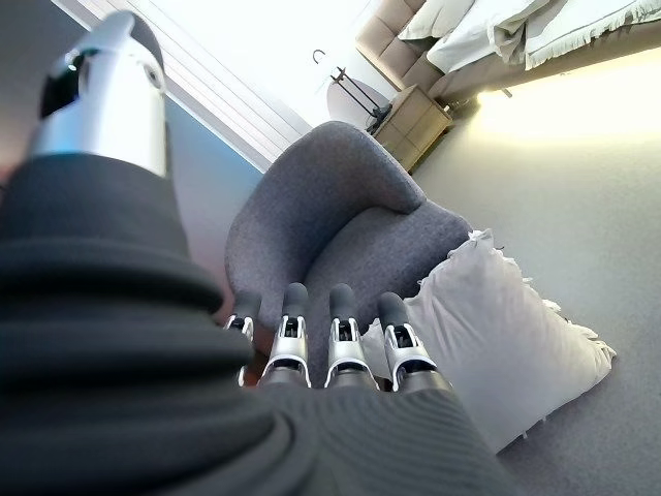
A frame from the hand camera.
1. Next, the distance between the cushion at [511, 341] and the spot at pixel [286, 96]. Round it.
approximately 214 centimeters
2. Give me the difference in range between the spot at pixel [286, 96] and the cushion at [511, 341], the first being farther. Round it.
approximately 162 centimeters
3. How much farther into the scene does the spot at pixel [334, 30] lie than the spot at pixel [576, 97]? Round it.
approximately 94 centimeters
4. How far does the spot at pixel [334, 30] sit from the spot at pixel [588, 463]? Round it.
approximately 247 centimeters
5. Tell me the distance from the camera to the spot at pixel [592, 151]. Round it.
approximately 94 centimeters
6. The spot at pixel [198, 216] is how far from the spot at pixel [576, 97]? Round it.
approximately 160 centimeters
7. Does the spot at pixel [375, 155] lie beyond 30 centimeters of the camera?
yes
